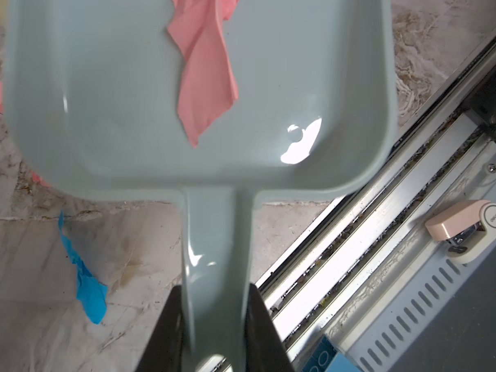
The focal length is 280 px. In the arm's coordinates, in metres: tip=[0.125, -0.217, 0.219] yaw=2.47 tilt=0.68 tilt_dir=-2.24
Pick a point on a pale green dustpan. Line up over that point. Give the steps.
Pale green dustpan: pixel (301, 139)
Going straight down, the gripper lands at: (208, 306)
Gap right in the image ≈ 0.037 m
Gap up in the image ≈ 0.055 m
Image right, in the arm's axes = (cos(yaw), sin(yaw)) = (cos(2.47), sin(2.47)) = (-0.783, 0.622)
Image up, in the arm's axes = (-sin(yaw), cos(yaw)) = (-0.622, -0.783)
Move = gap right × image right + gap up × image up = 0.037 × (-0.783, 0.622) + 0.055 × (-0.622, -0.783) = (-0.063, -0.020) m
Goal = tip + move = (0.125, -0.217) + (-0.063, -0.020) = (0.062, -0.237) m
Length of the move = √((-0.063)² + (-0.020)²) = 0.066 m
Lined up already (within 0.02 m)? 0.066 ≥ 0.02, so no
